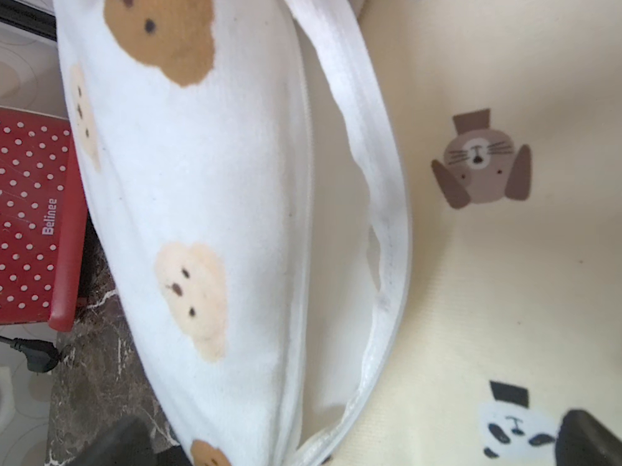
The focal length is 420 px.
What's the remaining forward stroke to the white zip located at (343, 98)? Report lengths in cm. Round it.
5 centimeters.
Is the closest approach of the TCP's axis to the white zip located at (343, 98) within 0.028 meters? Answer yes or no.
No.
